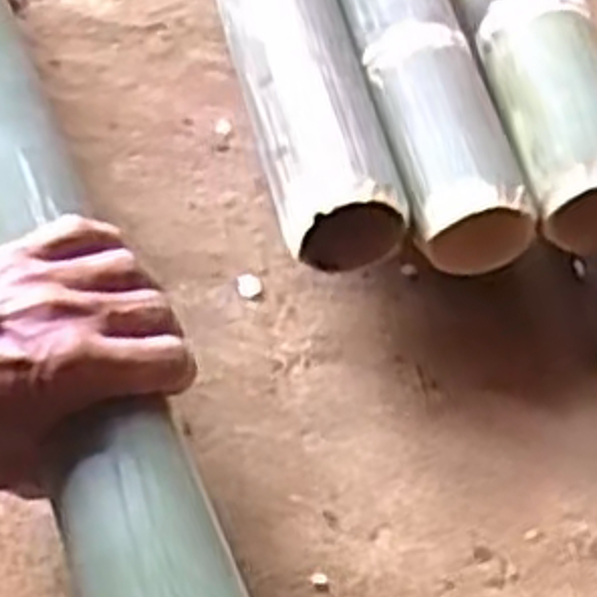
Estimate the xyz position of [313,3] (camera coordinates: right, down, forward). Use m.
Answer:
(0.008, -0.162, 0.673)

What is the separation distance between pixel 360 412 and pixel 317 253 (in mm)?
87

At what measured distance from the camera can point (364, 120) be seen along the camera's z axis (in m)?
0.650

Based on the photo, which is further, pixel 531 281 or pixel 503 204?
pixel 531 281

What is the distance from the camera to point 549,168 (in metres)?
0.645

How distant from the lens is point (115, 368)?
0.545m

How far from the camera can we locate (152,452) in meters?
0.537

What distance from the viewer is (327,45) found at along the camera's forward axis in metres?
0.645

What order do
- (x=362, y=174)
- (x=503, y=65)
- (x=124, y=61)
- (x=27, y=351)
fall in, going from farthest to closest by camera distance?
(x=124, y=61) > (x=503, y=65) > (x=362, y=174) > (x=27, y=351)

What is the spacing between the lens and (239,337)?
67.3 centimetres

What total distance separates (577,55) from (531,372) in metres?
0.176

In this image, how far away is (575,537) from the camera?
62.6 cm

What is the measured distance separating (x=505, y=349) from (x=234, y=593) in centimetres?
22.8

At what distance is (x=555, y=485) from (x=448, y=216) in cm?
14.7

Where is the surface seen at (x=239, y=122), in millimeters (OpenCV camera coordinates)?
(-35, -105, 740)

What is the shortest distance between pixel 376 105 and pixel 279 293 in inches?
4.55

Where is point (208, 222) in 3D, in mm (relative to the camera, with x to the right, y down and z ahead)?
(-51, -43, 710)

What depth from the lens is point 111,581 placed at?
1.685 ft

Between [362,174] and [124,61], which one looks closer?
[362,174]

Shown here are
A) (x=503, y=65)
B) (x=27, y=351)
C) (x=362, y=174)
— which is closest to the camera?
(x=27, y=351)

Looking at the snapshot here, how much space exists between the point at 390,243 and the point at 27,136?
0.191 meters

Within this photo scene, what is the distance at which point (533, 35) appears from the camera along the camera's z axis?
2.254 ft
